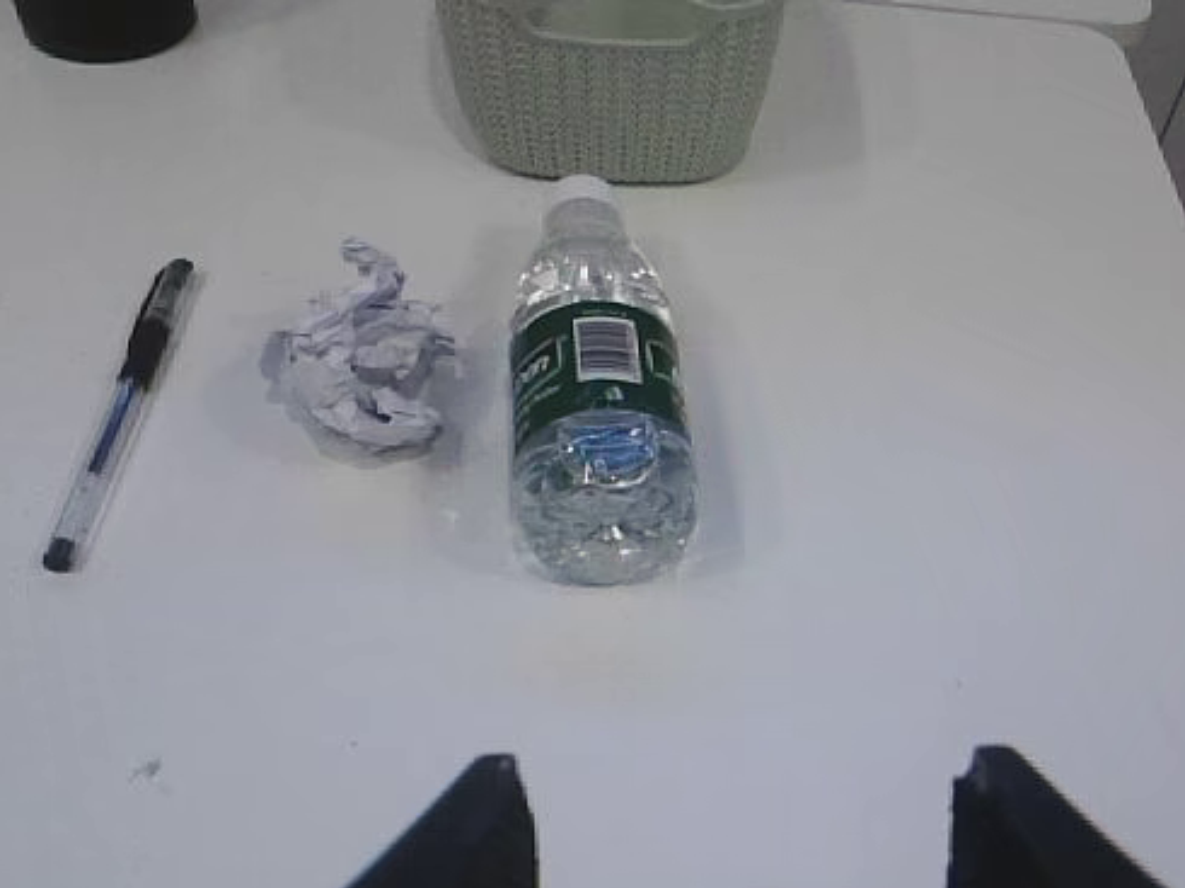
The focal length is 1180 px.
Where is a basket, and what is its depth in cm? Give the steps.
Pixel: (613, 85)
Edges: (455, 93), (765, 93)
Span in the image = 765 - 455 = 310 px
Actual span ≈ 13.6 cm
Distance from the camera = focal length * actual span / span in the image = 1180 * 13.6 / 310 = 51.8 cm
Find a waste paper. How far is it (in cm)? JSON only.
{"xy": [359, 376], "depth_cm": 40.8}
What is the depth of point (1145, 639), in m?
0.42
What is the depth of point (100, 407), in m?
0.44
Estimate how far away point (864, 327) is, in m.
0.51
